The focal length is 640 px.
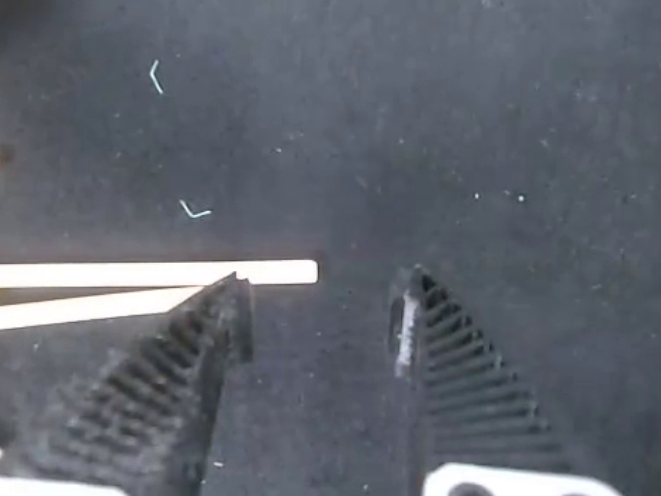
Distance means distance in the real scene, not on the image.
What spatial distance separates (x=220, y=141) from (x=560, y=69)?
90mm

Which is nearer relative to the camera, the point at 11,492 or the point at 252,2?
the point at 11,492

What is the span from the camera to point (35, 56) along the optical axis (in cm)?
15.9

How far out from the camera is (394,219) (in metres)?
0.17

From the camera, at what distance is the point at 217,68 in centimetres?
16.2

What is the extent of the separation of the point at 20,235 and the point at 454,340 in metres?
0.12

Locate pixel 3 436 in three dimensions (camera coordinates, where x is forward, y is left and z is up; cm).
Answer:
(17.3, 8.9, -5.1)

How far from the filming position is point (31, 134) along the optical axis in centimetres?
16.2

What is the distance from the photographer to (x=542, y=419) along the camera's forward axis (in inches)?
3.64

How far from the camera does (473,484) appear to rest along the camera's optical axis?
80 mm

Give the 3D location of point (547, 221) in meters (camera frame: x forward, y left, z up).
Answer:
(0.171, -0.057, 0.007)

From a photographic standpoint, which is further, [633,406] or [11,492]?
[633,406]

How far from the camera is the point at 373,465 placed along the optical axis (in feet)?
0.59

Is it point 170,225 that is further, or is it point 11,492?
point 170,225

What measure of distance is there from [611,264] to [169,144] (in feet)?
0.40

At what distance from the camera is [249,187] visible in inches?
6.56

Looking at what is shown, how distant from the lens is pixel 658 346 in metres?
0.18

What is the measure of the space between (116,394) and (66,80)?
3.90 inches

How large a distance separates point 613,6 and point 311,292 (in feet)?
0.35

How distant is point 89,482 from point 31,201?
10.6 centimetres

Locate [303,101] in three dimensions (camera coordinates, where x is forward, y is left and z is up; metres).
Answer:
(0.164, 0.007, 0.038)
